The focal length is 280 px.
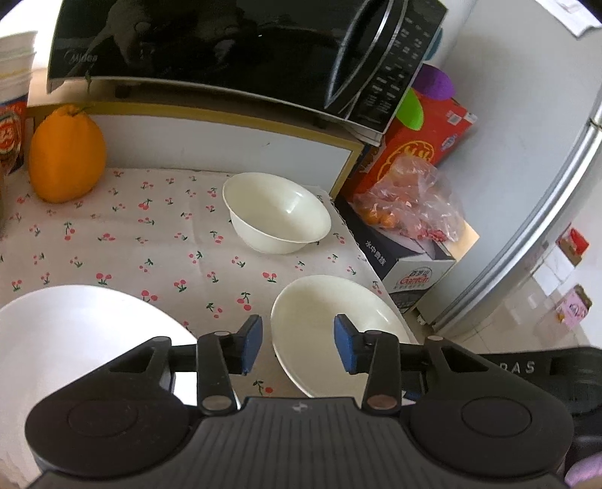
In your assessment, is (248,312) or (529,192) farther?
(529,192)

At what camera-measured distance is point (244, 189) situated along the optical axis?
0.295 m

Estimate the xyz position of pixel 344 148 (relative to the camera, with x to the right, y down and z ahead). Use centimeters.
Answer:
(7.6, -17.5, 43.4)

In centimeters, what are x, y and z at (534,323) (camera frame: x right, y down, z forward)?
(160.5, 46.2, 134.9)

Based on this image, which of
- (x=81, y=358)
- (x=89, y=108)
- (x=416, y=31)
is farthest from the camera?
(x=416, y=31)

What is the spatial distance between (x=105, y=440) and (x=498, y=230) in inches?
29.76

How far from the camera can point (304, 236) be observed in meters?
0.299

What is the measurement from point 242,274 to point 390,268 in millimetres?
376

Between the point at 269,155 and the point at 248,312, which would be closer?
the point at 248,312

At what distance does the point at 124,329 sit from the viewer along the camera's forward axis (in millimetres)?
134

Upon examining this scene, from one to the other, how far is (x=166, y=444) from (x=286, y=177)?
420 millimetres

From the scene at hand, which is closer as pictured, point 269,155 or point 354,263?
point 354,263

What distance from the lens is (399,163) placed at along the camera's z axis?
0.562 m

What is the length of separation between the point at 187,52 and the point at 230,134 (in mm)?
139

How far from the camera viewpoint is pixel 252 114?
13.50 inches

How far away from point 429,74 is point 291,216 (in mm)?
332

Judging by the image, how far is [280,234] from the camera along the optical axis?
1.010 ft

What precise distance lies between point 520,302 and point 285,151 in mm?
1877

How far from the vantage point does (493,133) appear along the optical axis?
538 mm

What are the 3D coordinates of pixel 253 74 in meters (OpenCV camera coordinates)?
(-0.050, -0.199, 0.259)

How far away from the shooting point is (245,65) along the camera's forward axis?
0.814 feet

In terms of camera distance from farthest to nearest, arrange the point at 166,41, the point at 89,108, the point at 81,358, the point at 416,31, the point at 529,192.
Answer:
the point at 529,192 → the point at 416,31 → the point at 89,108 → the point at 166,41 → the point at 81,358

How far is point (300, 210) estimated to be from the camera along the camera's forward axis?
315 millimetres
